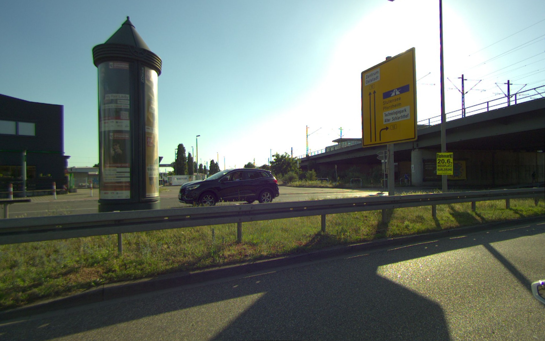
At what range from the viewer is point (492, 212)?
8.15 m

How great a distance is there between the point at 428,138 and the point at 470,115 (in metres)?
8.64

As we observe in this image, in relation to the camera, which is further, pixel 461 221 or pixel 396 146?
pixel 396 146

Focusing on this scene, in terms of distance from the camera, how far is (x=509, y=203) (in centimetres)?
966

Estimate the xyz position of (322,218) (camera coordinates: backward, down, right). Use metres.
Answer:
(-6.37, 1.01, 1.10)

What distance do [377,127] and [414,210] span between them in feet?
12.7

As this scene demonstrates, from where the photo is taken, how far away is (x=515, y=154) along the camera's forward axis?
1686 inches

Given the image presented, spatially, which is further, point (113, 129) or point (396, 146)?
point (396, 146)

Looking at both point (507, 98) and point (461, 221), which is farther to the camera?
point (507, 98)

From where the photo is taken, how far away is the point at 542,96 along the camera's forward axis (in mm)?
20696

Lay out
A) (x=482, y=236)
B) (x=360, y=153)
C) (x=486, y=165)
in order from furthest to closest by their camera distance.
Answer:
(x=360, y=153)
(x=486, y=165)
(x=482, y=236)

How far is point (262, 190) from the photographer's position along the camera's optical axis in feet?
40.7

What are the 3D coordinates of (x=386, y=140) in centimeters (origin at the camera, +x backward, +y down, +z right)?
(-1041, -114, 415)

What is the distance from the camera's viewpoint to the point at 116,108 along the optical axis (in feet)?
23.2

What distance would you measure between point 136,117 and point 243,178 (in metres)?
5.37

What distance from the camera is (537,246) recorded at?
547cm

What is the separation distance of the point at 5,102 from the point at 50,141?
152 inches

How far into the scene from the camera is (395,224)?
6641mm

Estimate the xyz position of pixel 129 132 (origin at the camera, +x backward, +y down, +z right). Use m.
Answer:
(-7.20, -0.99, -3.73)

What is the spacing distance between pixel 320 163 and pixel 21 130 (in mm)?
65609

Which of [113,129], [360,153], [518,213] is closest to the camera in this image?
[113,129]

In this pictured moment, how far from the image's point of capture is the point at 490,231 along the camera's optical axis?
6.74 m

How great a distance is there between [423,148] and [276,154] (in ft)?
104
